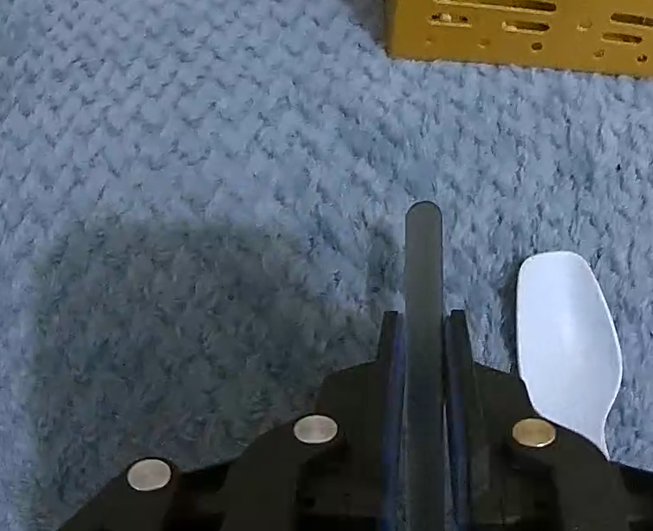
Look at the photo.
camera depth of the blue towel at [120, 97]:
7.7 in
the dark spoon at [423, 305] camera range:
5.0 in
the spot at pixel [114, 365] distance from lens:
5.9 in
